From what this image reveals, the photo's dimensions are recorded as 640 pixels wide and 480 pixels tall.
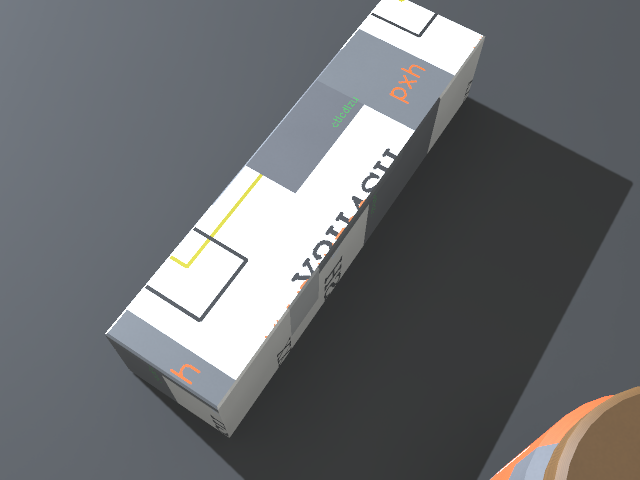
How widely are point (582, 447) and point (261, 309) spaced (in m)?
0.117

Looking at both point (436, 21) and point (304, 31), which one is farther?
point (304, 31)

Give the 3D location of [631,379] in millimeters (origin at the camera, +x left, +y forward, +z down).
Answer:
(-119, 284, 53)

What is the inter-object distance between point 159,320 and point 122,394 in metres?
0.047

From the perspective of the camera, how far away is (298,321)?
274mm

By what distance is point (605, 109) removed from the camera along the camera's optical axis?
343mm

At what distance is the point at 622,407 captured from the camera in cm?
17.4

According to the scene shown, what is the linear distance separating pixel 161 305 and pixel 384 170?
0.095m

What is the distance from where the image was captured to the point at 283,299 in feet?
0.833

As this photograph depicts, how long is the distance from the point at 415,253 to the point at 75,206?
0.145 metres

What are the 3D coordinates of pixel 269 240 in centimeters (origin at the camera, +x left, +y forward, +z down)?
(1.8, 26.4, 0.0)

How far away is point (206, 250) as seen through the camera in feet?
0.861

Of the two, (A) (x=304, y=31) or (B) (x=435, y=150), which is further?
(A) (x=304, y=31)

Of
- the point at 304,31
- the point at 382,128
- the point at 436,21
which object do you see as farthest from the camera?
the point at 304,31

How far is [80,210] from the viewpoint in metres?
0.315

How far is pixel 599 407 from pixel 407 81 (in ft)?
0.536

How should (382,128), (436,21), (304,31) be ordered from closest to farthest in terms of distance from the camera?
(382,128), (436,21), (304,31)

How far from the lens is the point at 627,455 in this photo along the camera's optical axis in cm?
16.8

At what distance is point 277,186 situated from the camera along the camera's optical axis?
27.5 centimetres

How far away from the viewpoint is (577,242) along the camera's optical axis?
12.25 inches

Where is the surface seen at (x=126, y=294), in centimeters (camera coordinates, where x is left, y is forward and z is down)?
(7.7, 29.8, 2.2)

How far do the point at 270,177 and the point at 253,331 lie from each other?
61mm
